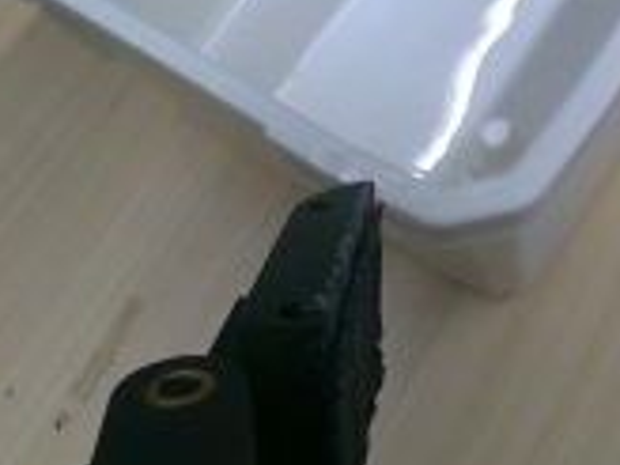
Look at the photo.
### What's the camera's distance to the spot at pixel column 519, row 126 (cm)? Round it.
Looks like 28 centimetres.

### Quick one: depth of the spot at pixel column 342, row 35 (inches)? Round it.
12 inches, roughly.

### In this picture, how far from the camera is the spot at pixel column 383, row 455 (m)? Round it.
Close to 0.27 metres.

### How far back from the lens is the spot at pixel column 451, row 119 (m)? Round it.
0.29 metres from the camera.

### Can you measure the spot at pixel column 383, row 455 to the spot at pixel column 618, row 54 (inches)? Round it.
The distance is about 6 inches.

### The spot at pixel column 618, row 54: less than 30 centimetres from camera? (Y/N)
Y

